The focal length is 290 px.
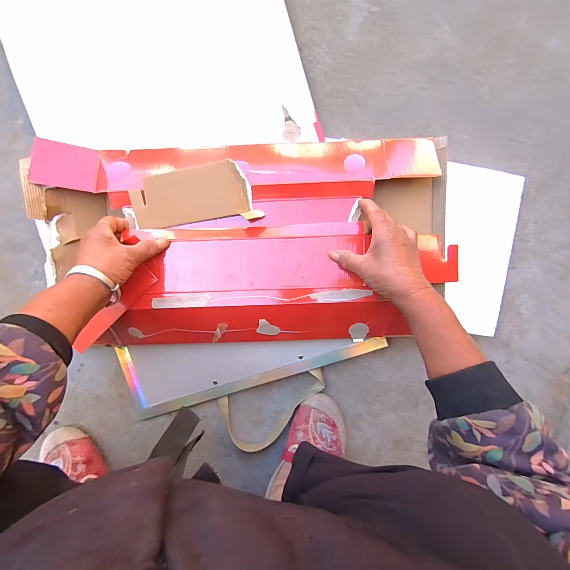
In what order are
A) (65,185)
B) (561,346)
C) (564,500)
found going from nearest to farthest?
(564,500), (65,185), (561,346)

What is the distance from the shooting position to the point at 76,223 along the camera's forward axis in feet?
1.37

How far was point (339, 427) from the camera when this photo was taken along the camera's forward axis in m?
0.47

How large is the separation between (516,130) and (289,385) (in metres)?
0.59

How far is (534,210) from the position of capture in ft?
1.66

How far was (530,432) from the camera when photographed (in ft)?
0.84

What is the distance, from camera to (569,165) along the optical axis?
490 mm

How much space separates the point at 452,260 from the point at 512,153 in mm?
255

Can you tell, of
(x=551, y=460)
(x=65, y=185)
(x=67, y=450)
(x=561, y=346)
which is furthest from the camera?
(x=561, y=346)

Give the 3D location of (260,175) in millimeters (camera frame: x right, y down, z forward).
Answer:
(-35, -153, 406)

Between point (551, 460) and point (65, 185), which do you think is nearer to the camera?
point (551, 460)

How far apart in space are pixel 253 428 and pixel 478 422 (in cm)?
34.3

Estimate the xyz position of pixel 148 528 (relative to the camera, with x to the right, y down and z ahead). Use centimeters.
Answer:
(-5.6, 10.0, 12.0)

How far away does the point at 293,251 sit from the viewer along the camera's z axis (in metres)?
0.41

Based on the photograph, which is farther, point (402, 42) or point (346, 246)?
point (402, 42)

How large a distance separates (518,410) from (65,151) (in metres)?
0.61

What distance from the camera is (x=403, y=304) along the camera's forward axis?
0.34 m

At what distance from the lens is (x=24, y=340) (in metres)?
0.24

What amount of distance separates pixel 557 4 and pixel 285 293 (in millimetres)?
653

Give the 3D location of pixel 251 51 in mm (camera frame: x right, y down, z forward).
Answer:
(-51, -360, 447)

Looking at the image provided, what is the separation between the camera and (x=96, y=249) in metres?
0.34

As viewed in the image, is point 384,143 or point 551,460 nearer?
point 551,460

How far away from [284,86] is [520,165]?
421 millimetres
